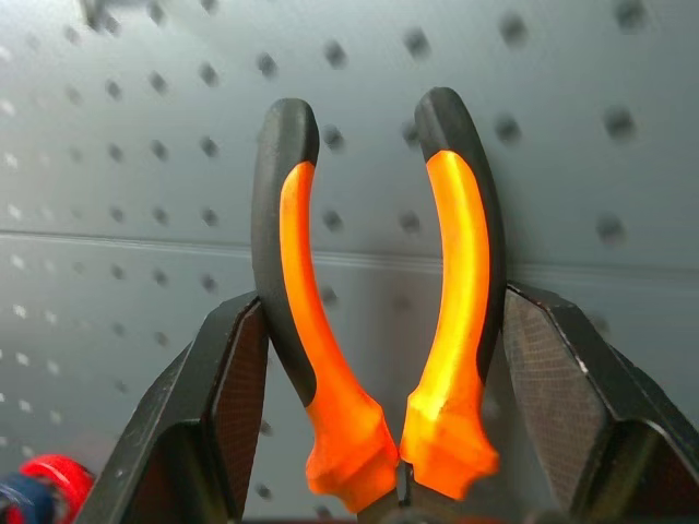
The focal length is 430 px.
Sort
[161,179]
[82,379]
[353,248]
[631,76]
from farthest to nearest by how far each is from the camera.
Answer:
[82,379] → [161,179] → [353,248] → [631,76]

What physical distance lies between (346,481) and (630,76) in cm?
11.2

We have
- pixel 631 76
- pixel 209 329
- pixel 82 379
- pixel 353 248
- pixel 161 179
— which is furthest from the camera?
pixel 82 379

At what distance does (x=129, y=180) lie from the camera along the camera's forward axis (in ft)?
0.545

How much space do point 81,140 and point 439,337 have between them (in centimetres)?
16.6

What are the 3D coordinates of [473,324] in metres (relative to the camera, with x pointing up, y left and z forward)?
(-0.013, -0.026, 0.088)

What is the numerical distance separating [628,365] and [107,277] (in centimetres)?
18.1

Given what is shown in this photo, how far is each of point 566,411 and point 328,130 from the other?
9.9 centimetres

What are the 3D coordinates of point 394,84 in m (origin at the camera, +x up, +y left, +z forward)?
(0.051, -0.014, 0.123)

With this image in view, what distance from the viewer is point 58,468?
19.5 centimetres

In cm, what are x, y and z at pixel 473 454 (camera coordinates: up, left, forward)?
(-3.8, -2.6, 8.5)

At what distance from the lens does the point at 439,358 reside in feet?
0.290

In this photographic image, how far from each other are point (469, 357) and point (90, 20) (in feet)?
0.602

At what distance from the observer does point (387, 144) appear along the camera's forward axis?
0.126 m

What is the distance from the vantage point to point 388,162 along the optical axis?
0.415 feet

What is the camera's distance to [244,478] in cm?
7.2

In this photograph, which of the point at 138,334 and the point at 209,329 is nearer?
the point at 209,329

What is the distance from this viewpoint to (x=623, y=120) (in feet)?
0.339

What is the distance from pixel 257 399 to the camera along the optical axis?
0.084 meters

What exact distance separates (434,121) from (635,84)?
5.2 cm

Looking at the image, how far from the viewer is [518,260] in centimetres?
11.6

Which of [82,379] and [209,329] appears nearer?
[209,329]

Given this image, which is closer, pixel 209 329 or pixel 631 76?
pixel 209 329
